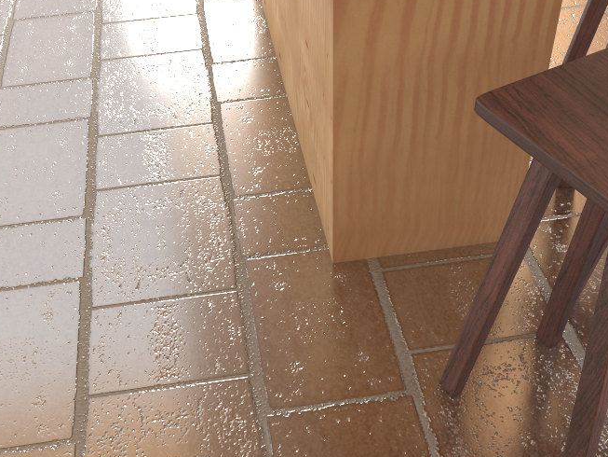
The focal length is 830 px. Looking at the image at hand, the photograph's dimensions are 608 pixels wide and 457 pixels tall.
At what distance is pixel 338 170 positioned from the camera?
215cm

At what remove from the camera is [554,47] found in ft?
10.6

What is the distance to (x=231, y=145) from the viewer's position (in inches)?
111

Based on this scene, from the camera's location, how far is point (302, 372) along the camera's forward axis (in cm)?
209

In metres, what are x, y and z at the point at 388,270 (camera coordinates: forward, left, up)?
(2.35, -0.24, -0.12)

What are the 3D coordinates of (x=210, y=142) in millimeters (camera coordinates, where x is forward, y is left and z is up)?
(2824, 320, 296)

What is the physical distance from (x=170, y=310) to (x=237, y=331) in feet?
0.68

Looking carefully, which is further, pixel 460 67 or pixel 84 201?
pixel 84 201

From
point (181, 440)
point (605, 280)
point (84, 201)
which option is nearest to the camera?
point (605, 280)

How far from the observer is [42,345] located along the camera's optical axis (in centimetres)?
217

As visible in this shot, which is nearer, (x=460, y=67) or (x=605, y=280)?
(x=605, y=280)

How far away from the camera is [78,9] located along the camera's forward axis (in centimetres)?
357

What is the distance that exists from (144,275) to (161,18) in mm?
1534

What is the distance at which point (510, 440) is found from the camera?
6.36 feet

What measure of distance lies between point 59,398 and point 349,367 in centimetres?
73

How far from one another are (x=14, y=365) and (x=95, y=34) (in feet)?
5.66

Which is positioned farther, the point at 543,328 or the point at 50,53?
the point at 50,53

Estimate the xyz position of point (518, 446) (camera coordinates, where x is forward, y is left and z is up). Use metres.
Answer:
(1.93, -0.49, -0.50)

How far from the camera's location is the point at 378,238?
234cm

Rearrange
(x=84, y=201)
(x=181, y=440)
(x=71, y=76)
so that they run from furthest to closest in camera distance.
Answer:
(x=71, y=76), (x=84, y=201), (x=181, y=440)

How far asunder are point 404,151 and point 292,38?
699mm

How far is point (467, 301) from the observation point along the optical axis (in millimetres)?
2259

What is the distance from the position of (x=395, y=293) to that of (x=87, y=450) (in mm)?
910
